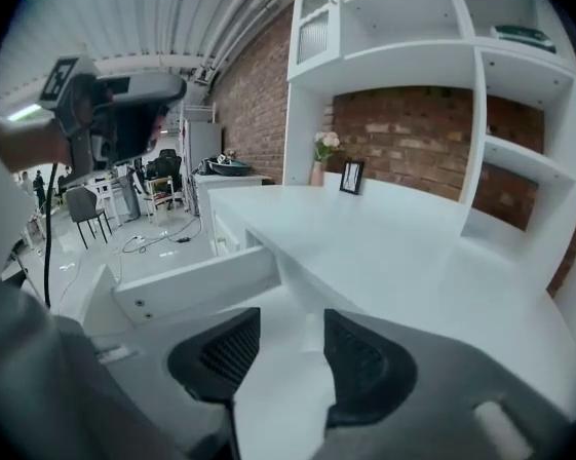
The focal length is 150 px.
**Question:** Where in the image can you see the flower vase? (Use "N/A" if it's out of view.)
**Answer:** (x=322, y=153)

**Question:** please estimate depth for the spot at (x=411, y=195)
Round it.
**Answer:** about 52 centimetres

